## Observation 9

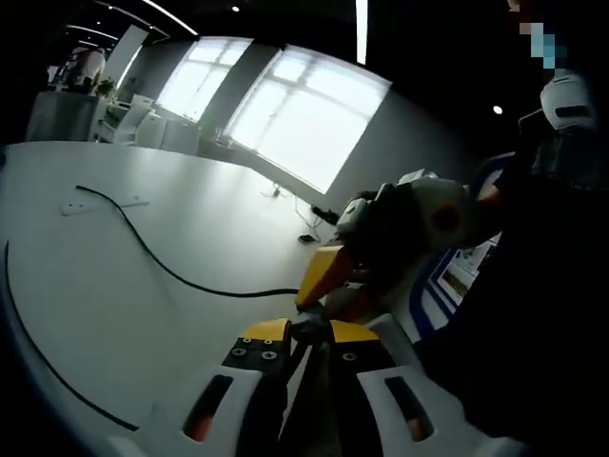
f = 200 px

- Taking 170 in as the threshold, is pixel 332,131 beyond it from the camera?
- no
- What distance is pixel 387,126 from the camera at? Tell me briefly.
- Estimated at 81.4 in.
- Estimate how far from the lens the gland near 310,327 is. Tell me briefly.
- Maybe 4.3 in.
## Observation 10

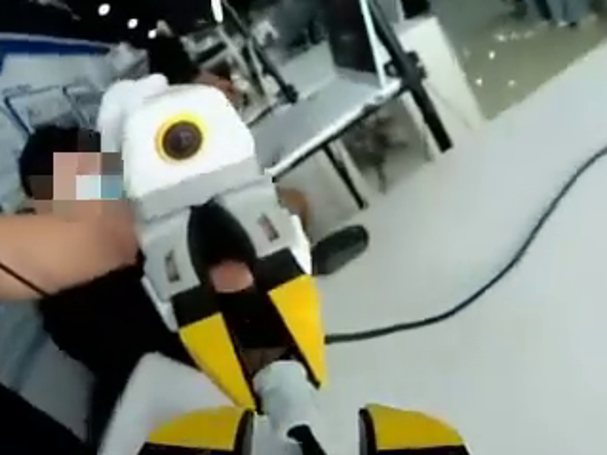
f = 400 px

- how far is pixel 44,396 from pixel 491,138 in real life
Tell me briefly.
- That's roughly 67.9 in.
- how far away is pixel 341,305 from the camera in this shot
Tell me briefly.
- 20.0 in from the camera.
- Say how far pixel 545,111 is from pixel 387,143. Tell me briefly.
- Around 82.9 in, point to point.
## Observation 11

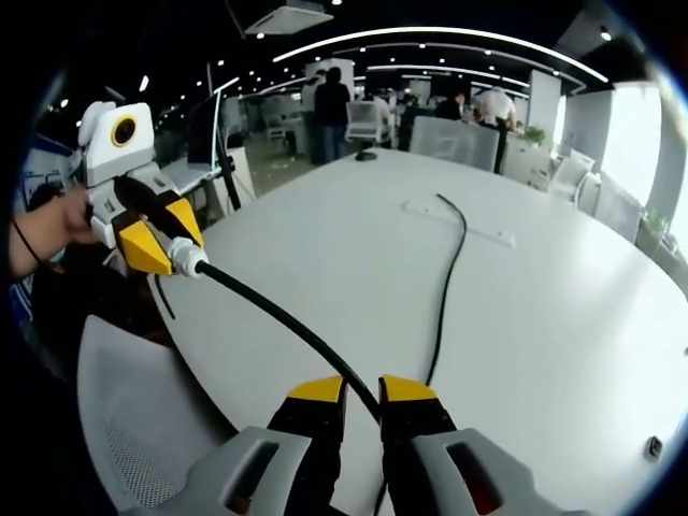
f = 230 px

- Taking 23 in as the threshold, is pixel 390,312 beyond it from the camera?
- no
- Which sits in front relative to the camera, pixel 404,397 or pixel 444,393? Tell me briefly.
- I'd say pixel 404,397.
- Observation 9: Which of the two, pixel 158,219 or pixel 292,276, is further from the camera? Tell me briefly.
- Pixel 292,276 sits farther back.
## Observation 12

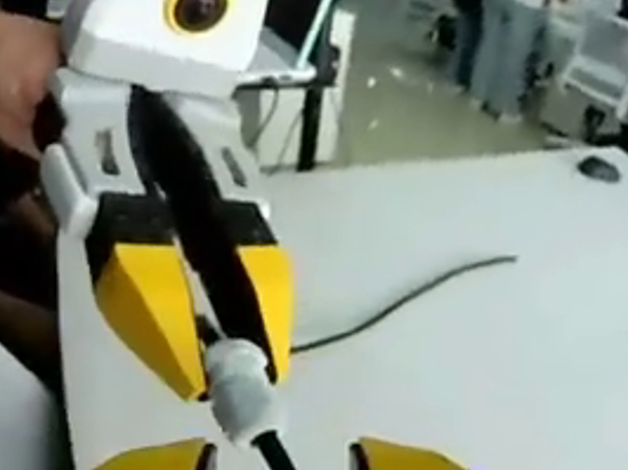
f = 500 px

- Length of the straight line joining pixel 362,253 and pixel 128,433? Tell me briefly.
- roughly 13.0 in
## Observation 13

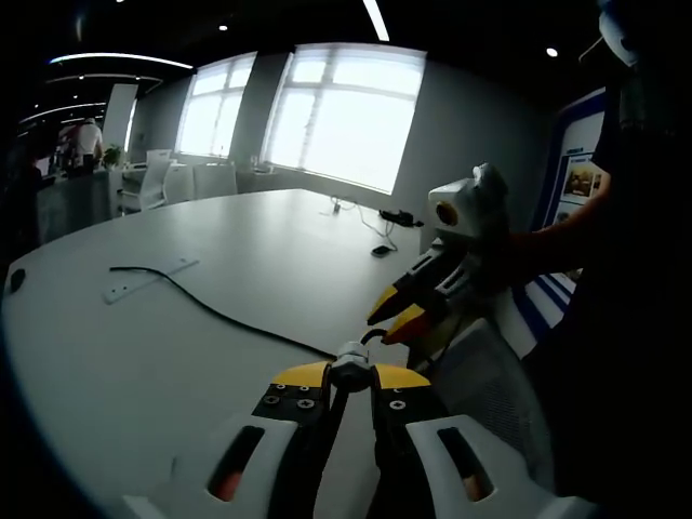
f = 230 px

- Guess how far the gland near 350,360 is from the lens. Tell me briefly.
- I'd estimate 4.2 in.
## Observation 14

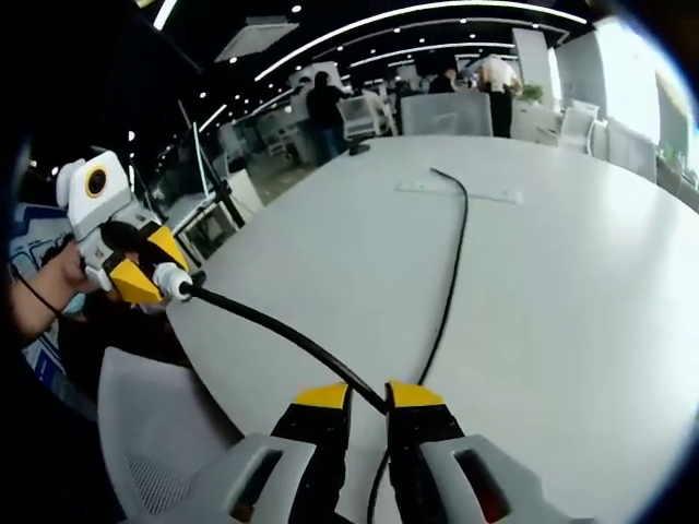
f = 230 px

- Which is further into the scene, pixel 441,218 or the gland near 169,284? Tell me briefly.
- Pixel 441,218 is deeper.
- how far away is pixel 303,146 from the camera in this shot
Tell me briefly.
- The depth is 147.5 in.
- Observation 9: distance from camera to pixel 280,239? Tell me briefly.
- It's roughly 31.7 in from the lens.
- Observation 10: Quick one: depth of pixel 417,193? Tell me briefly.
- Depth: 24.2 in.
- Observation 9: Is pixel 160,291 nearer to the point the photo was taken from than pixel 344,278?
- no
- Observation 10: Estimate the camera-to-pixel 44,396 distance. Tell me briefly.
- 50.2 in or so.
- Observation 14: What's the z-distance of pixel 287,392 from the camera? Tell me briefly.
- 9.7 in, roughly.
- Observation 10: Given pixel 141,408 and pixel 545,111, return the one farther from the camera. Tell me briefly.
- Pixel 545,111, by depth.
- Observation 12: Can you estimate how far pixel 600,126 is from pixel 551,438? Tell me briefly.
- About 117.0 in, straight-line.
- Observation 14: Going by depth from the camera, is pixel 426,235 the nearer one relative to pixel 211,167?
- yes
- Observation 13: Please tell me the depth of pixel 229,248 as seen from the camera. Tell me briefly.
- Estimated at 25.7 in.
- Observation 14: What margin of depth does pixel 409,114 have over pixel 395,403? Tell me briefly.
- Pixel 409,114 is farther by 33.9 in.
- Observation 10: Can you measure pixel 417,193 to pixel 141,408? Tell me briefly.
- They're about 19.3 in apart.
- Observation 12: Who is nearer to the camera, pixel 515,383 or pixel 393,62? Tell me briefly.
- Pixel 515,383 is in front.
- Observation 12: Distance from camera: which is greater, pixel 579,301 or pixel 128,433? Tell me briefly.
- The more distant is pixel 579,301.
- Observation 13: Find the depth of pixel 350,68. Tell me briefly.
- Somewhere near 80.1 in.
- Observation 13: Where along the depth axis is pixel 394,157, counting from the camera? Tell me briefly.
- 89.7 in or so.
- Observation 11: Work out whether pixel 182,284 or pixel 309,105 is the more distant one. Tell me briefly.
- That's pixel 309,105.
